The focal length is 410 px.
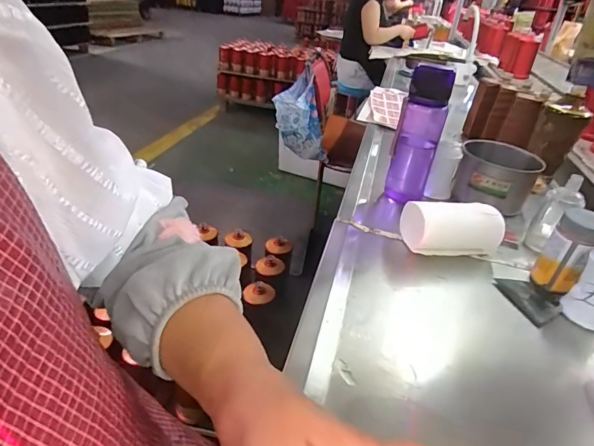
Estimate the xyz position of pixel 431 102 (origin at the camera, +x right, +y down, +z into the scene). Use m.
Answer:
(0.209, -0.186, 0.633)

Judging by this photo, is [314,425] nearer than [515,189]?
Yes

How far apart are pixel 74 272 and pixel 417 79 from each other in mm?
578

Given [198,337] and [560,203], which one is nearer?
[198,337]

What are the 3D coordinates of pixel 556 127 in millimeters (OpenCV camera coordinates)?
(531, -195, 837)

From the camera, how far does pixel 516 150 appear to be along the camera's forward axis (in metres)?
0.778

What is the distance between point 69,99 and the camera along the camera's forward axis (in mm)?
228

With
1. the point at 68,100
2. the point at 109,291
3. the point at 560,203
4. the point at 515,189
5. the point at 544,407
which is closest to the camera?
the point at 68,100

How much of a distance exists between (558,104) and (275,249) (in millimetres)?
827

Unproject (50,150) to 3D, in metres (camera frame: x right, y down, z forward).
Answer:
(-0.140, -0.041, 0.232)

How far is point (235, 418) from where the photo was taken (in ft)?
0.676

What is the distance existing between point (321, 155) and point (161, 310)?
4.325 ft

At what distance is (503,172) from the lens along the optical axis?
0.691 metres

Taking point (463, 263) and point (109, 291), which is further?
point (463, 263)

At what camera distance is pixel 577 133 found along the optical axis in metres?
0.821

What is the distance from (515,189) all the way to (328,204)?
1.363 m

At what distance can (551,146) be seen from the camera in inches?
33.44

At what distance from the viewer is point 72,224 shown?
0.245 meters

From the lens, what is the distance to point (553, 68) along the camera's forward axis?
7.893 ft

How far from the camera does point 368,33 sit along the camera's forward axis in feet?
7.631

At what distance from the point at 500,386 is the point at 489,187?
325 mm

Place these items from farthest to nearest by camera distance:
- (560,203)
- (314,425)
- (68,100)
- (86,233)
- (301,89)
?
(301,89) → (560,203) → (86,233) → (68,100) → (314,425)

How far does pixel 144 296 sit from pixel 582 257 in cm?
53.5
